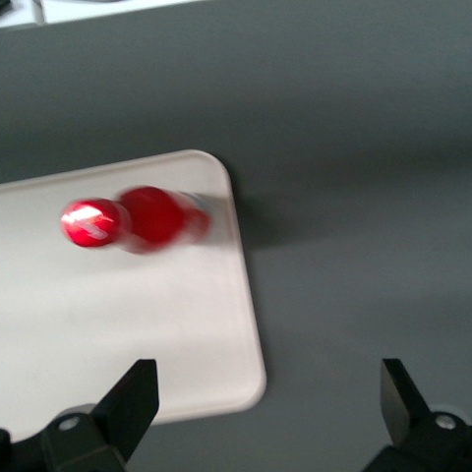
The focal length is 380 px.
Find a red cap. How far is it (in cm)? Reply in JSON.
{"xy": [92, 223], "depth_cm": 20.3}
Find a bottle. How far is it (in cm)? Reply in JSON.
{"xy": [149, 218], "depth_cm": 25.2}
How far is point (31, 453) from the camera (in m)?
0.092
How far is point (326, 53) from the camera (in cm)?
37.4
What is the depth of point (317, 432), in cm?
39.8
